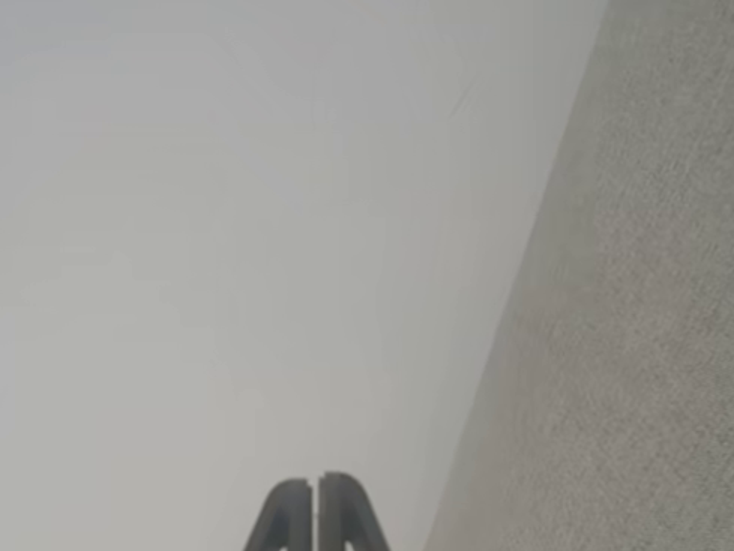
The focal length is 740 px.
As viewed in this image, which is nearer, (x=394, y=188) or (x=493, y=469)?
(x=493, y=469)

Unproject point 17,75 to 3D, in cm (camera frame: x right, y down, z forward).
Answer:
(-23.7, -13.5, 50.3)

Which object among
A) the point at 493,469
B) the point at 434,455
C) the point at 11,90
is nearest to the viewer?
the point at 493,469

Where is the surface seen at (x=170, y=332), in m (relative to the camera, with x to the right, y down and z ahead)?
(-0.156, 0.046, 0.580)

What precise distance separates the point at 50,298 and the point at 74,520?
0.21 meters

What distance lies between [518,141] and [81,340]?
1.210 feet

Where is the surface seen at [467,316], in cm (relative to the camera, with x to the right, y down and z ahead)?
(8.3, 3.5, 62.2)

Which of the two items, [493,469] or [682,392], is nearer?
[682,392]

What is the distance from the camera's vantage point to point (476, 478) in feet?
1.31

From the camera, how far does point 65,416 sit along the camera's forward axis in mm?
588

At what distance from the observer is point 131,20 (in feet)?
1.67

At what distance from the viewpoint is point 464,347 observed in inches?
24.80

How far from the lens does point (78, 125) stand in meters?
0.52

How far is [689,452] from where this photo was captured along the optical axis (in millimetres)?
222

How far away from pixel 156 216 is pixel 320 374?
0.18 metres

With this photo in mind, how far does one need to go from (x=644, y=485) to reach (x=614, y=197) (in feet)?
0.38

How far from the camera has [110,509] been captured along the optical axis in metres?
0.62

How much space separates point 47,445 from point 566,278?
1.510 feet

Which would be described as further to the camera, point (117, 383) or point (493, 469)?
point (117, 383)

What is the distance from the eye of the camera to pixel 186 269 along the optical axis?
569mm

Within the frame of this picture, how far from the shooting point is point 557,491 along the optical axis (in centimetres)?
29.8

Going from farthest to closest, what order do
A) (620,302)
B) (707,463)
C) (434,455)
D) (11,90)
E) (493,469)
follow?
(434,455) > (11,90) > (493,469) > (620,302) > (707,463)

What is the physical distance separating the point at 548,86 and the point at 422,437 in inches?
11.76
